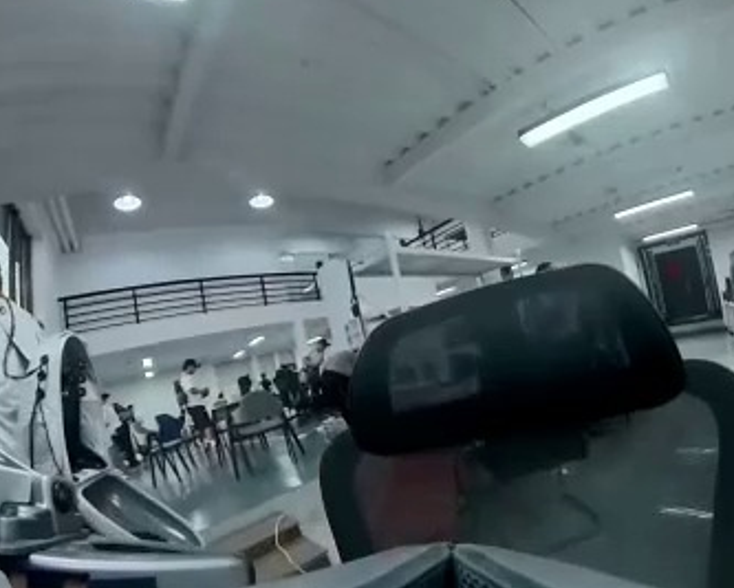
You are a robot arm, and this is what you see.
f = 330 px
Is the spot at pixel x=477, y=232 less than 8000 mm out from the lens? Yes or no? Yes
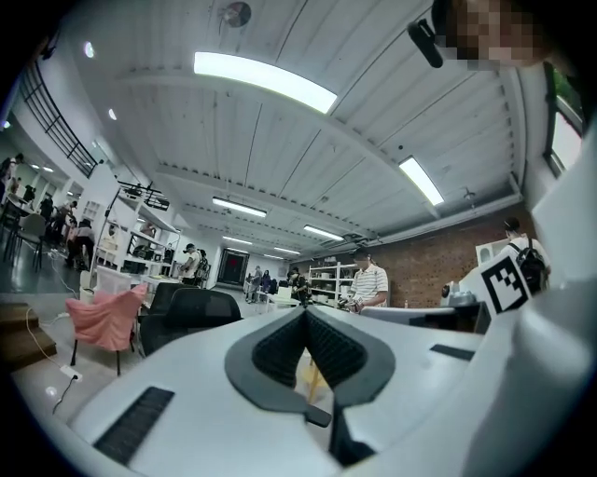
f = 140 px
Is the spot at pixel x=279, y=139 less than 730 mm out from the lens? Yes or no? No
